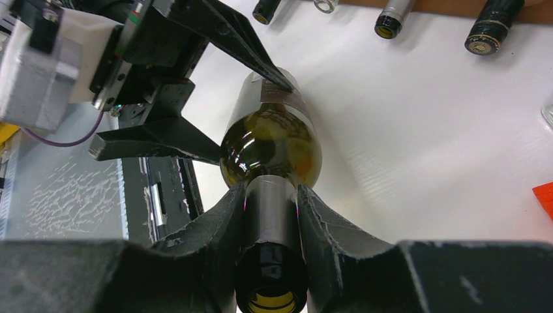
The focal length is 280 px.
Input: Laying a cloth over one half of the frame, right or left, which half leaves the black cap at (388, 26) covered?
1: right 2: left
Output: 1
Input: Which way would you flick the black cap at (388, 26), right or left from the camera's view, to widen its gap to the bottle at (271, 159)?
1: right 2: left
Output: 1
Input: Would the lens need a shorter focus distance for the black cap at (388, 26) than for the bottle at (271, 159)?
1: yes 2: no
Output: 2
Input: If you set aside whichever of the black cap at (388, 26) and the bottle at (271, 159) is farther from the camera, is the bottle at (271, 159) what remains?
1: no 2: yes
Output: 2
